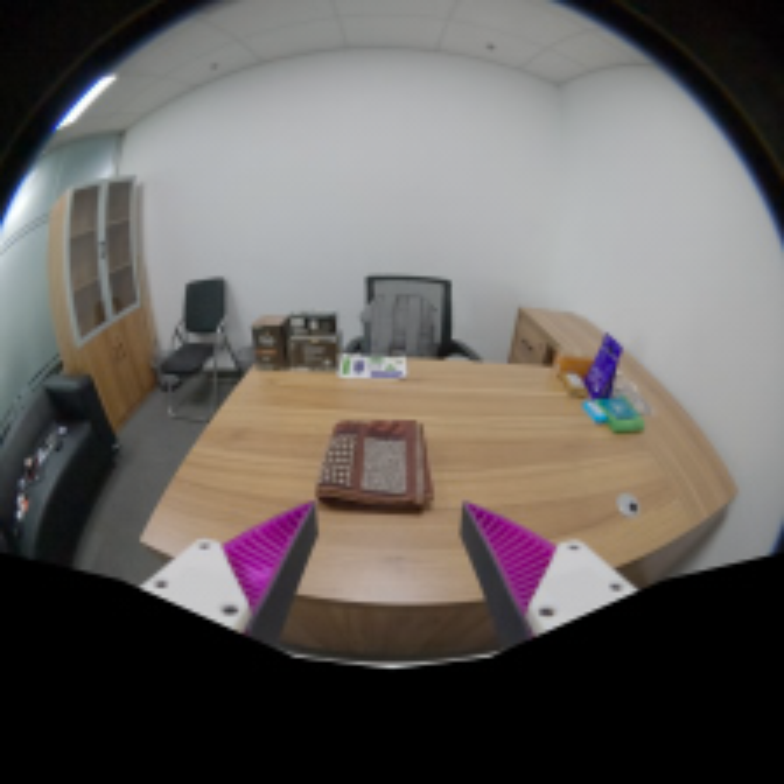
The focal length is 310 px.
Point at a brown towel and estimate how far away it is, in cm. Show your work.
Location: (369, 463)
Opposite edges: (323, 463), (425, 463)
Apparent size = 425 - 323 = 102 px
Physical size: about 17.5 cm
Distance = focal length * physical size / apparent size = 310 * 17.5 / 102 = 53.2 cm
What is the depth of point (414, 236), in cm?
173.3
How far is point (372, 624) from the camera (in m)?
0.430
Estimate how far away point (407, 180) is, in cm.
154.3
